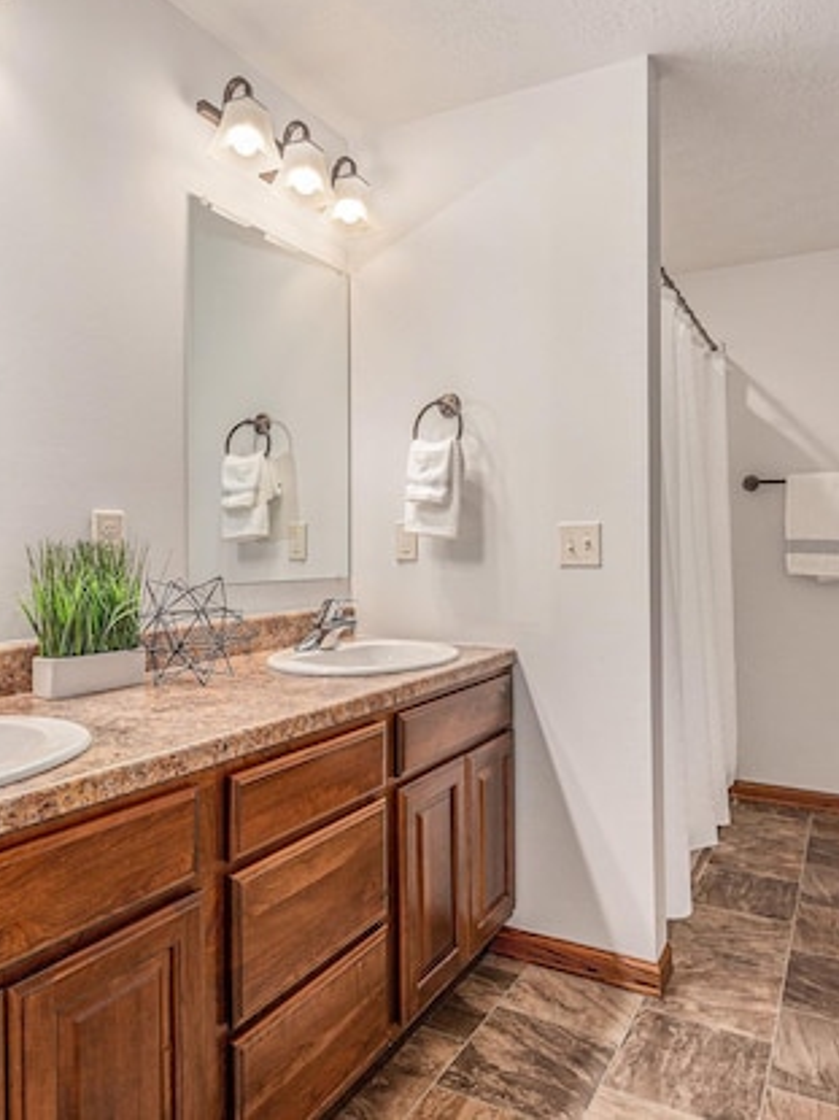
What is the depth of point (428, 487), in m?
2.080
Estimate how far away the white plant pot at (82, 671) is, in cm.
145.6
